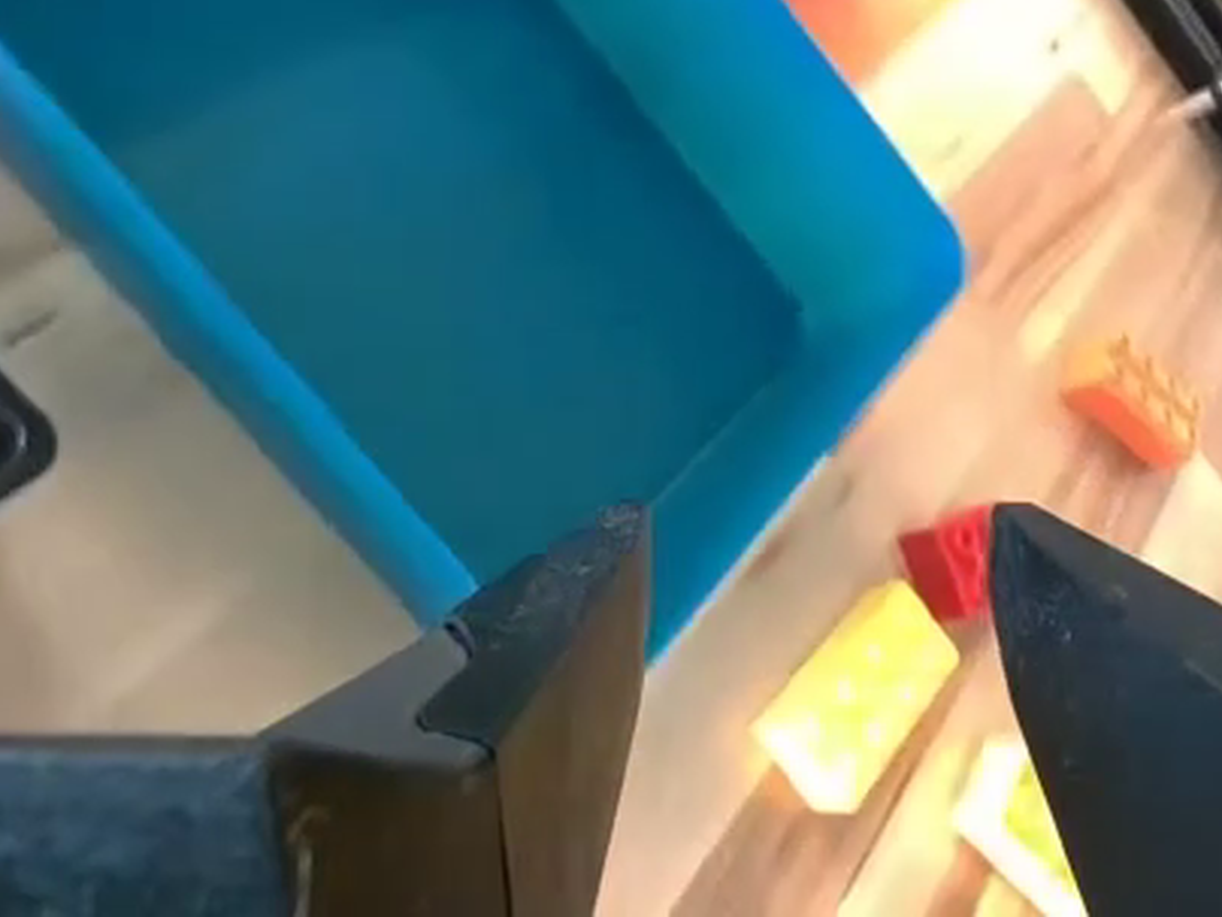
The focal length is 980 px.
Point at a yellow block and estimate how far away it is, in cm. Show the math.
Pixel: (845, 709)
Edge pixels: (791, 782), (931, 614)
Span in the image = sqrt((931 - 791)**2 + (782 - 614)**2) = 219 px
Physical span ~ 6.6 cm
Distance = focal length * physical span / span in the image = 980 * 6.6 / 219 = 29.5 cm
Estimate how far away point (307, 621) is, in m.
0.231
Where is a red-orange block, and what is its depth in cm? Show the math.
Pixel: (1120, 388)
Edge pixels: (1077, 357), (1194, 443)
Span in the image = sqrt((1194 - 1077)**2 + (443 - 357)**2) = 145 px
Physical span ~ 6.5 cm
Distance = focal length * physical span / span in the image = 980 * 6.5 / 145 = 43.9 cm
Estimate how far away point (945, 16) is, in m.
0.451
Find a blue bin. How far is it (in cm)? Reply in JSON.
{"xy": [394, 74], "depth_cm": 28.6}
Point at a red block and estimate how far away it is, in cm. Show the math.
Pixel: (945, 552)
Edge pixels: (944, 521), (975, 613)
Span in the image = sqrt((975 - 944)**2 + (613 - 521)**2) = 97 px
Physical span ~ 3.2 cm
Distance = focal length * physical span / span in the image = 980 * 3.2 / 97 = 32.3 cm
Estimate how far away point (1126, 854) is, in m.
0.077
